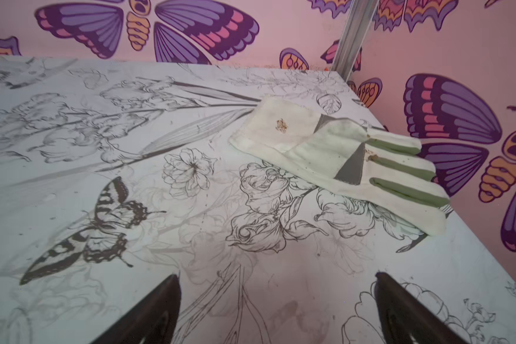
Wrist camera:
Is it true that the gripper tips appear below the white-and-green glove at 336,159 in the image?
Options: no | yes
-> yes
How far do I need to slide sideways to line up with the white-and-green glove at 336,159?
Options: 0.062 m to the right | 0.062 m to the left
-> 0.062 m to the right
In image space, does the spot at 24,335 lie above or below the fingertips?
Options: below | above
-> below
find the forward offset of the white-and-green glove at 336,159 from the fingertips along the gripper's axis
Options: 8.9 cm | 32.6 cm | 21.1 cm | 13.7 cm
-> 13.7 cm
